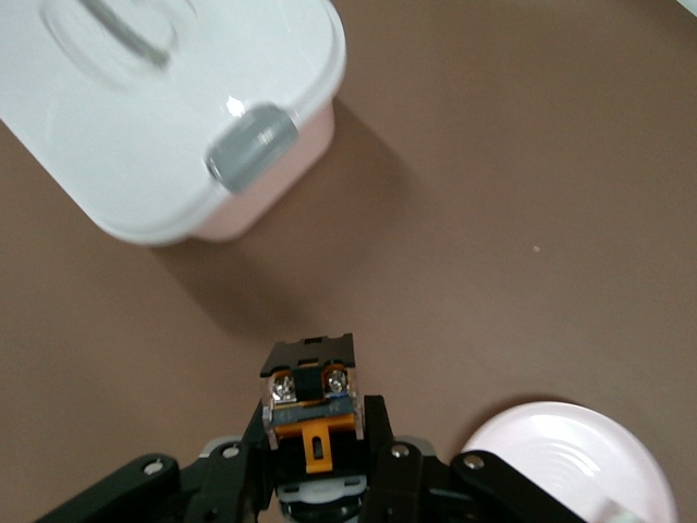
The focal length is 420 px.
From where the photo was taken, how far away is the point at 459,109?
0.442m

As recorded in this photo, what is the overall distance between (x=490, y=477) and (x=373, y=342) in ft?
1.041

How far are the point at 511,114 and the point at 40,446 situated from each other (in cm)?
59.8

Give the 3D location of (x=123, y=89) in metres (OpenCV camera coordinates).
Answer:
(-0.166, -0.127, 0.305)

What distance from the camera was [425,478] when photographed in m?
0.110

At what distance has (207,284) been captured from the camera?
0.441 m

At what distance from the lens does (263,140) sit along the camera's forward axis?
0.286 m

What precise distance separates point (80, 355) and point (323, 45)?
1.302ft

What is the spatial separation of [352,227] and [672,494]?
383 mm

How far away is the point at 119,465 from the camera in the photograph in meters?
0.423

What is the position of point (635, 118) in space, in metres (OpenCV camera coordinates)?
(0.289, -0.147, 0.424)

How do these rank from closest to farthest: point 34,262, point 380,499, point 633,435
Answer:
point 380,499, point 633,435, point 34,262

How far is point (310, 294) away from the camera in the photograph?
1.410 ft

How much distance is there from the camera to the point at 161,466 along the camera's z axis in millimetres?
108

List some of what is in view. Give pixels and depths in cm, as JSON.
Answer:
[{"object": "switch", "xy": [313, 388], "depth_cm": 12.3}]

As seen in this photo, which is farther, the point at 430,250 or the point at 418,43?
the point at 418,43

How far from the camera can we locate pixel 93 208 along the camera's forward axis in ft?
0.967

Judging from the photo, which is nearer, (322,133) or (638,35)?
(322,133)
